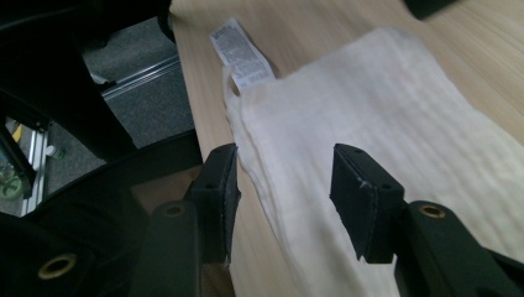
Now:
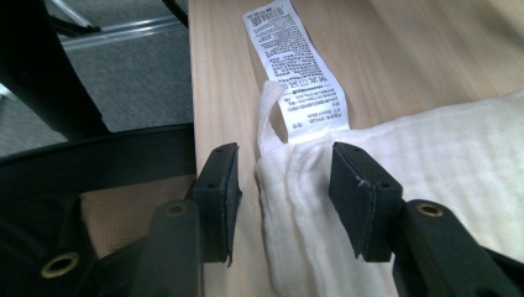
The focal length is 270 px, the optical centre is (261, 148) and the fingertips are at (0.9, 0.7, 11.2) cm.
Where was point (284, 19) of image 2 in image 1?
[233, 30]
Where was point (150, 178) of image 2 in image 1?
[174, 173]
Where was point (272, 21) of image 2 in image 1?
[225, 34]
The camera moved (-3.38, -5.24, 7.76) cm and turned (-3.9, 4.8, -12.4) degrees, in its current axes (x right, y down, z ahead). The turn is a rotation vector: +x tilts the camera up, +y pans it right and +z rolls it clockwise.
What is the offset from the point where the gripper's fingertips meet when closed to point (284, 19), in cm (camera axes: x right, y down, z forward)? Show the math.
Same point in image 1: (233, 30)
Lens distortion: small
With the camera's turn undone = (233, 30) rotated by (3.9, -4.8, 12.4) degrees = (238, 0)
Disparity in x = 238 - 284 = -46 px
Pixels from centre = 238 - 261 = -23 px
Depth = (focal length · move right - pixels from centre · move ahead) / disparity = (270 · (-3.38) - (-23) · 7.76) / (-46) = (-912.6 - (-178.48)) / (-46) = -734.12 / (-46) = 16.0 cm
Right of the camera = (x - centre x) · depth / focal length = (284 - 261) · 16.0 / 270 = 1.4 cm
Down from the camera = (y - centre y) · depth / focal length = (19 - 148) · 16.0 / 270 = -7.6 cm
Offset = (right, down, depth) - fingertips = (1.4, -7.6, 16.0) - (0.9, 0.7, 11.2) = (0.5, -8.3, 4.8) cm
Between the fingers? no
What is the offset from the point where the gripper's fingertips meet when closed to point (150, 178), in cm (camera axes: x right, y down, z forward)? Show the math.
Same point in image 1: (174, 173)
Lens distortion: small
With the camera's turn undone = (174, 173) rotated by (3.9, -4.8, 12.4) degrees = (147, 133)
Disparity in y = 133 - 178 = -45 px
Pixels from centre = 133 - 148 = -15 px
Depth = (focal length · move down - pixels from centre · move ahead) / disparity = (270 · (-5.24) - (-15) · 7.76) / (-45) = (-1414.8 - (-116.4)) / (-45) = -1298.4 / (-45) = 28.9 cm
Right of the camera ≈ -12.0 cm
Down from the camera ≈ 3.3 cm
Offset = (right, down, depth) - fingertips = (-12.0, 3.3, 28.9) - (0.9, 0.7, 11.2) = (-12.9, 2.6, 17.7) cm
Between the fingers? no
